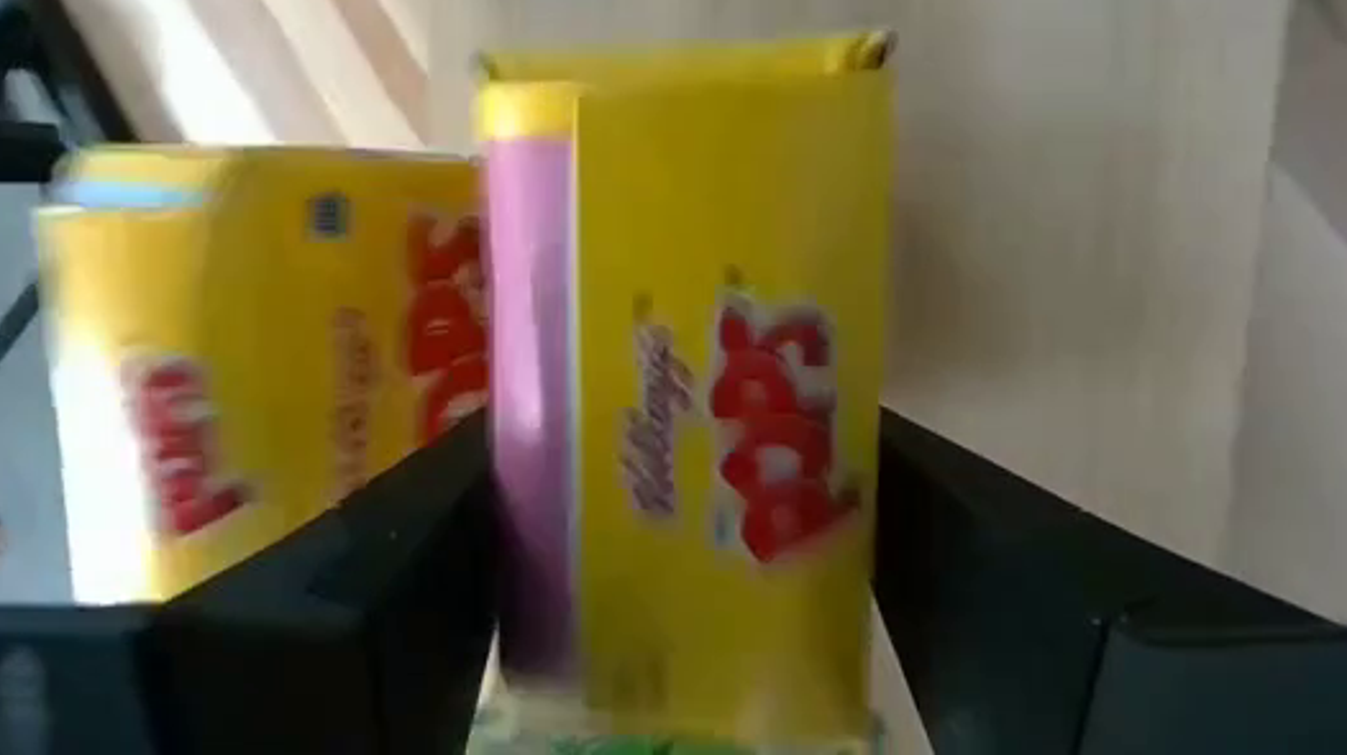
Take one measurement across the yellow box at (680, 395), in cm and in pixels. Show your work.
True size ≈ 3.8 cm
Edge pixels: (493, 404), (879, 386)
Size in the image = √((879 − 493)² + (404 − 386)²) = 386 px
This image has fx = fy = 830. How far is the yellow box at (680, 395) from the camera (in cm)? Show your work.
Depth = focal length × true size / size in the image = 830 × 3.8 / 386 = 8.2 cm
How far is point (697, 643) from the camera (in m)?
0.082
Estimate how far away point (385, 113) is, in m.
0.303
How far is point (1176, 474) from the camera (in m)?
0.170
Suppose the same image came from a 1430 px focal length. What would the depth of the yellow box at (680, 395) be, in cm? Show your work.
Depth = focal length × true size / size in the image = 1430 × 3.8 / 386 = 14.1 cm
